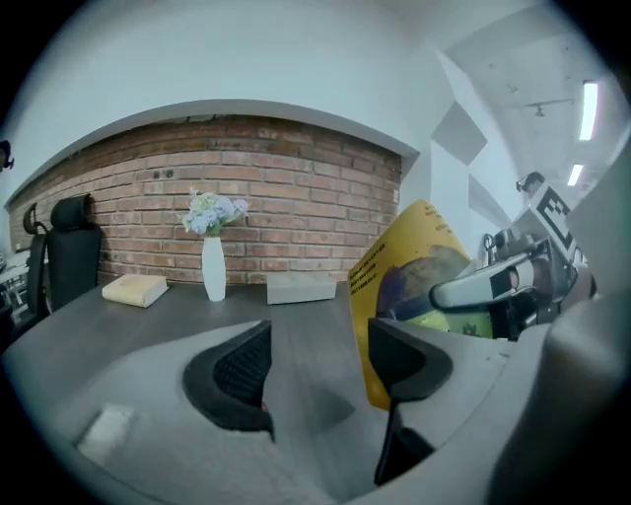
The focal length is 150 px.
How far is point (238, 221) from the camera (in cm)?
53.2
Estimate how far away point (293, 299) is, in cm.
48.5
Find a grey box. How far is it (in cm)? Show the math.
Location: (302, 289)
Endpoints: (266, 289), (336, 284)
Size in pixels = sqrt((336 - 266)^2 + (289 - 284)^2) = 70 px
Real size ≈ 24.1 cm
Distance from the camera = focal length * real size / size in pixels = 150 * 24.1 / 70 = 51.6 cm
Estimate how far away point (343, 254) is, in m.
0.684
